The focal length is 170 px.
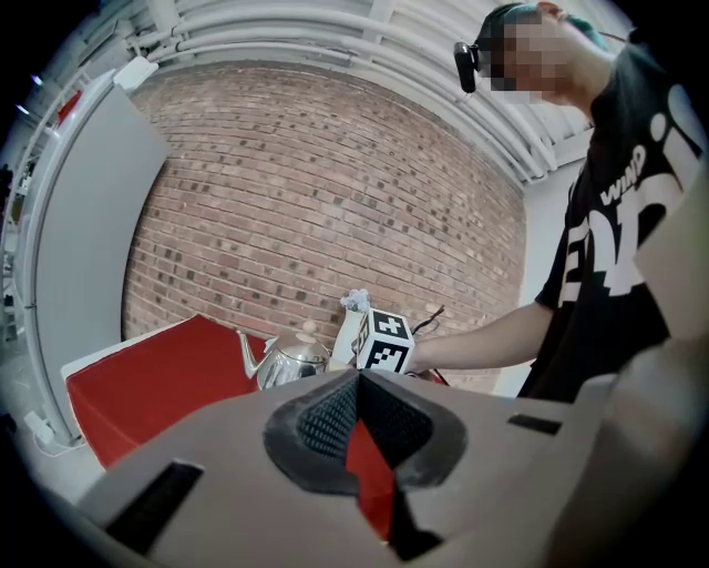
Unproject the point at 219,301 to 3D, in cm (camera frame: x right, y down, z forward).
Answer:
(-61.2, 7.6, 63.2)

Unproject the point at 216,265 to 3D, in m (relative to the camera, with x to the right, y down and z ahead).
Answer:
(-0.625, -0.084, 0.623)

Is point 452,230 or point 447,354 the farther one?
point 452,230

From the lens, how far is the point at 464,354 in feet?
0.811

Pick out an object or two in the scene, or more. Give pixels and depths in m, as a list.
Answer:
- kettle (290, 361): 0.231 m

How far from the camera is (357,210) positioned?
769 mm

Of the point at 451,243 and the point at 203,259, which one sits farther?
the point at 451,243

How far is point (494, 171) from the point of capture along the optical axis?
3.450 ft

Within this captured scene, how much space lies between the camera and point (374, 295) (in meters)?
0.801

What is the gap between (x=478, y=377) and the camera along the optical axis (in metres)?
1.033

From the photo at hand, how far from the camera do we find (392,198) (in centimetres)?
81.2

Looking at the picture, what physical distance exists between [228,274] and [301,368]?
0.654 meters

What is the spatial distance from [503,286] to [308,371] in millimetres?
1478

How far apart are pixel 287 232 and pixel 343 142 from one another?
0.586 meters

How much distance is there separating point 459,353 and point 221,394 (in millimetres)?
512

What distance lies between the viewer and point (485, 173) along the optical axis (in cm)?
101.4

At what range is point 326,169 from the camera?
72.5cm
